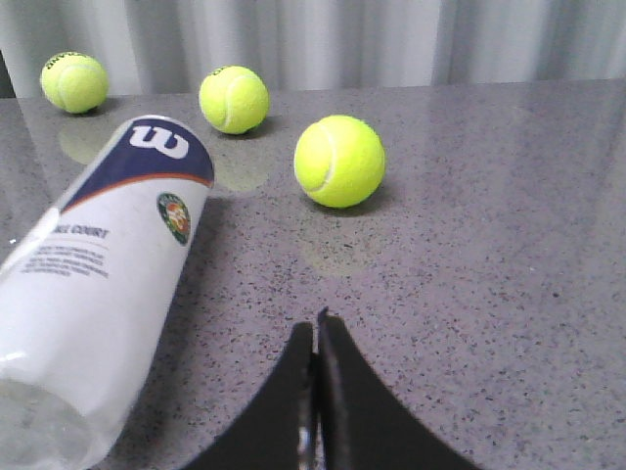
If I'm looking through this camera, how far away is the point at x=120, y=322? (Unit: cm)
approx. 18.6cm
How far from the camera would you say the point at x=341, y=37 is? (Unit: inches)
approx. 24.1in
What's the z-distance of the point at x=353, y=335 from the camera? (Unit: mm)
approx. 251mm
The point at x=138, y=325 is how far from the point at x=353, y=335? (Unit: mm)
approx. 109mm
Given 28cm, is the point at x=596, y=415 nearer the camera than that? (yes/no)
yes
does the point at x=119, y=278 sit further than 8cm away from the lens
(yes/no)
yes
